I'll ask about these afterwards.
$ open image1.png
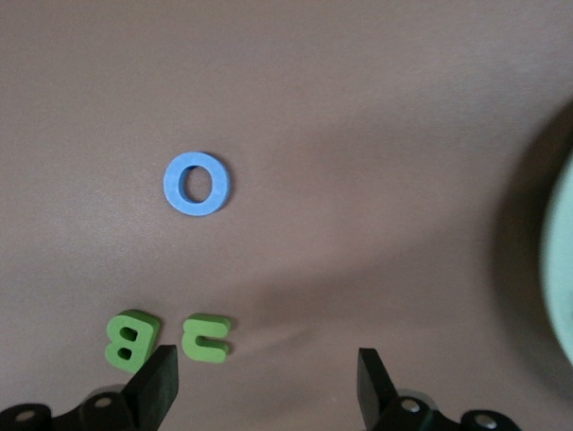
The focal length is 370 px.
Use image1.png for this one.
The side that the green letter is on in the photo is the left.
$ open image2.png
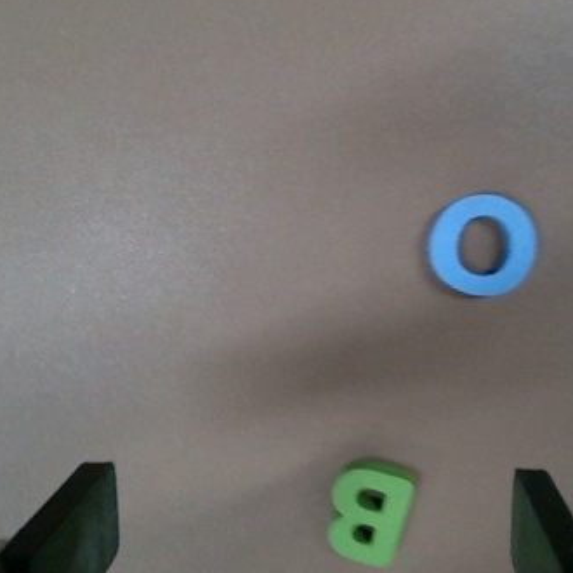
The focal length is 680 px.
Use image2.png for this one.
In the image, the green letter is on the right.
